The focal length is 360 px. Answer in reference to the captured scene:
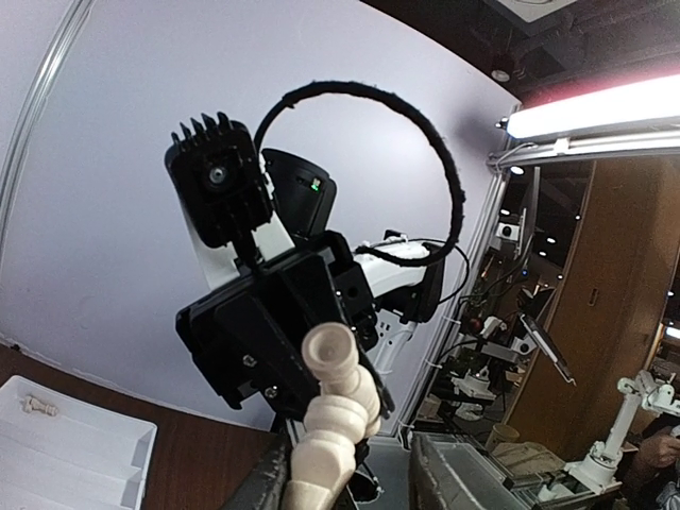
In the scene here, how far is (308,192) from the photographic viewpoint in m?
0.26

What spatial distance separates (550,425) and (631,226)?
173.1 centimetres

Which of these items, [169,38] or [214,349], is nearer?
[214,349]

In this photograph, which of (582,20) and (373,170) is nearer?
(373,170)

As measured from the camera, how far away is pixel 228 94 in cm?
61.1

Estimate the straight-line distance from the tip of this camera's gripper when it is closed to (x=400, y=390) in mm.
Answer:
777

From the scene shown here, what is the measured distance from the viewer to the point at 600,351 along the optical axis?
2.23m

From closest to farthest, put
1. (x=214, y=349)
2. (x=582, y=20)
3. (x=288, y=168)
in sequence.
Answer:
(x=214, y=349) < (x=288, y=168) < (x=582, y=20)

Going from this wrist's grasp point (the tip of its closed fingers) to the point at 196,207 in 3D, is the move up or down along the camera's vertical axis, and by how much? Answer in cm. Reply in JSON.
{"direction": "up", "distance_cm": 7.6}

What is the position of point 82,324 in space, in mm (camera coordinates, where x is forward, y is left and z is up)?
(588, 550, -121)

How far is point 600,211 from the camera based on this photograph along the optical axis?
2521 mm

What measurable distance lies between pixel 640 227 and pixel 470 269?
8.119 feet

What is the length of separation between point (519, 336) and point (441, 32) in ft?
7.57

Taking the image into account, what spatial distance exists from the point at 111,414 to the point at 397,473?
561 mm

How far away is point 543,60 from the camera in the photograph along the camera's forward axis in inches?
86.71

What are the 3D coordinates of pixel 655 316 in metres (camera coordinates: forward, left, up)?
(2.218, -2.541, -0.419)

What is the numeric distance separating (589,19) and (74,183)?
2533mm

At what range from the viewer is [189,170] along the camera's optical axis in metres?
0.12

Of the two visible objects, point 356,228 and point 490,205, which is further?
point 490,205

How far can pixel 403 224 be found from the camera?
0.76 meters

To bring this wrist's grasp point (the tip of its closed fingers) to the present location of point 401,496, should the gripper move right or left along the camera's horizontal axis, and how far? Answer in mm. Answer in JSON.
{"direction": "right", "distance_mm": 96}

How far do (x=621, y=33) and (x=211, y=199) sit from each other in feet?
8.11

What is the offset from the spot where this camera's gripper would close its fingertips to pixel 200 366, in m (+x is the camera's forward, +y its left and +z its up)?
(0.072, 0.076, 0.003)

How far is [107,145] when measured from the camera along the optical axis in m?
0.56

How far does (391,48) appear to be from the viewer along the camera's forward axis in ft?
2.25

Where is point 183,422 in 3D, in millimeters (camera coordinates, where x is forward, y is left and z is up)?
(580, 314, -294)

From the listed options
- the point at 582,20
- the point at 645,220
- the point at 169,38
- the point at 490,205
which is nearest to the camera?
the point at 169,38
